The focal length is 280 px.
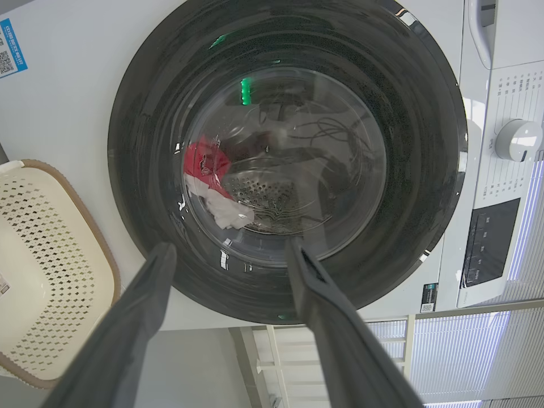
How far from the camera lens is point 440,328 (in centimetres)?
156.6

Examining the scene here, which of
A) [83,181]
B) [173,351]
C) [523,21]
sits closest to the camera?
[523,21]

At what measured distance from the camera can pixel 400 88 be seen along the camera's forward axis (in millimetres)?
326

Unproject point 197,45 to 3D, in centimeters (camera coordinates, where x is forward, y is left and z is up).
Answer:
(29.8, 8.4, 17.9)

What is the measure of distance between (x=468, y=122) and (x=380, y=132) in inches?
4.19

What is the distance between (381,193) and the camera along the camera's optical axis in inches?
16.01

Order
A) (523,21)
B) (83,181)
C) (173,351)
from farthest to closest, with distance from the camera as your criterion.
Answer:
1. (173,351)
2. (83,181)
3. (523,21)

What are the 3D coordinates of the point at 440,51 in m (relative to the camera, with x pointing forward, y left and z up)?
(0.305, -0.176, 0.161)

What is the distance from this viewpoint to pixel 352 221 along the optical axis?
17.39 inches

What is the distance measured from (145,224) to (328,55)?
1.063 feet

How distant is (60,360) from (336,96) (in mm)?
523

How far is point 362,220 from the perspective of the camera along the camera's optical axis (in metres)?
0.432

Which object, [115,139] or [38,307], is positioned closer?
[115,139]

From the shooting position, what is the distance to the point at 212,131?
16.25 inches

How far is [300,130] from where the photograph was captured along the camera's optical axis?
0.416m

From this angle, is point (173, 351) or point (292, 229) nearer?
point (292, 229)

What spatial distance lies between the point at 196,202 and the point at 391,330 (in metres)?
1.341

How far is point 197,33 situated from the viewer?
0.957 feet

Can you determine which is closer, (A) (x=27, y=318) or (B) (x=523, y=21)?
(B) (x=523, y=21)

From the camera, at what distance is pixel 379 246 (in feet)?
1.346

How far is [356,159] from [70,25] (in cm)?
42.0

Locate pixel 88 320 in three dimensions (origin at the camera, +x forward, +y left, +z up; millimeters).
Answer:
(415, 295, -190)

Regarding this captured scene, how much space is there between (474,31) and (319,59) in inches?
6.80
